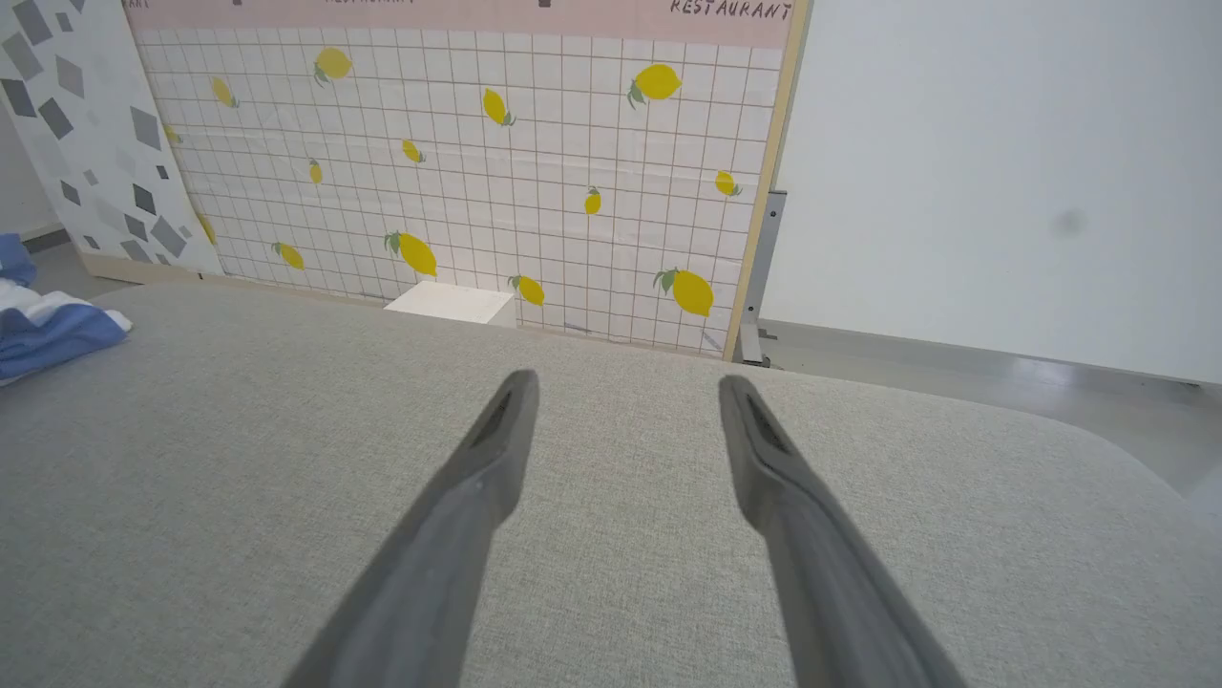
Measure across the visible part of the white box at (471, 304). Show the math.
Real size ≈ 24.3 cm
Endpoints: (403, 294), (514, 311)
Size in the image = √((514 - 403)² + (311 - 294)²) = 112 px
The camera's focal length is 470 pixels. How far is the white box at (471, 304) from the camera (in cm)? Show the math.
Depth = focal length · real size / size in the image = 470 · 24.3 / 112 = 102.0 cm
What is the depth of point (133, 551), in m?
0.23
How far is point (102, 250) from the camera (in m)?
1.25
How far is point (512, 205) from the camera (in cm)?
91.6
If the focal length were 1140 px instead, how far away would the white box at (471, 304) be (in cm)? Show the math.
Depth = focal length · real size / size in the image = 1140 · 24.3 / 112 = 247.3 cm
